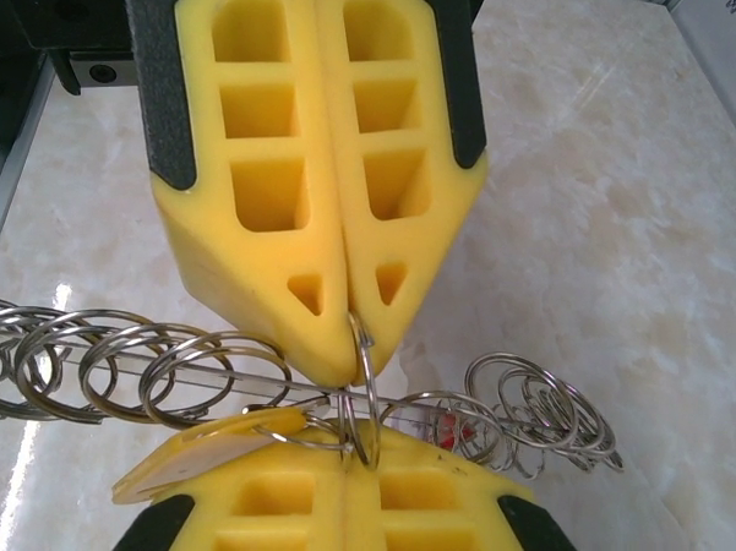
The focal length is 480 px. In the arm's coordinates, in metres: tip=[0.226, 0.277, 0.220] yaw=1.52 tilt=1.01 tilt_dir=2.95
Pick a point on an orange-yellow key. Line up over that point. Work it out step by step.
Orange-yellow key: at (205, 451)
Spot straight below the gripper: (265, 515)
Offset right in the image: about -0.027 m
Offset up in the image: about -0.005 m (measured parallel to the ground, though from here the point appears above the landing spot)
Image right, in the arm's axes = (cos(yaw), sin(yaw)) = (cos(1.52), sin(1.52)) = (0.051, 0.999)
Image up, in the arm's axes = (-sin(yaw), cos(yaw)) = (-0.999, 0.051)
Move = offset right * image right + offset up * image up = -0.027 * (0.051, 0.999) + (-0.005) * (-0.999, 0.051) = (0.004, -0.027) m
Goal = tip + move = (0.226, 0.277) + (0.004, -0.027) = (0.230, 0.250) m
Distance to move = sqrt(0.004^2 + (-0.027)^2) = 0.027 m
Lined up before the move (within 0.02 m)? 0.027 >= 0.02, so no
